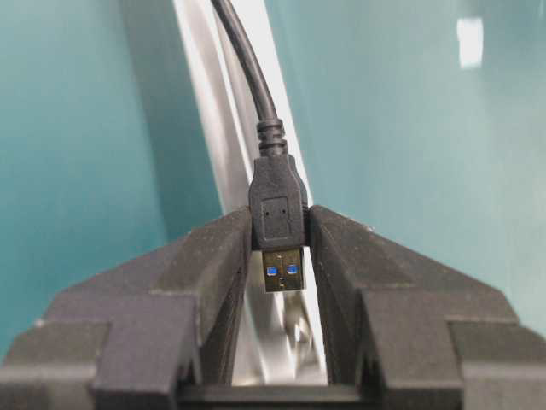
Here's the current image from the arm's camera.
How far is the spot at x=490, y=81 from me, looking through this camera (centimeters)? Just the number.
22
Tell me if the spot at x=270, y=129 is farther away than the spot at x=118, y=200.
Nope
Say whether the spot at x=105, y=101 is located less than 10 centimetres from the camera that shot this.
Nope
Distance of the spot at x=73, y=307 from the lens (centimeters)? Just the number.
9
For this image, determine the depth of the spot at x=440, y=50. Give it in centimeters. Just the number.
22
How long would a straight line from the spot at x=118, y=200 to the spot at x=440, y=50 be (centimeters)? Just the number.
14
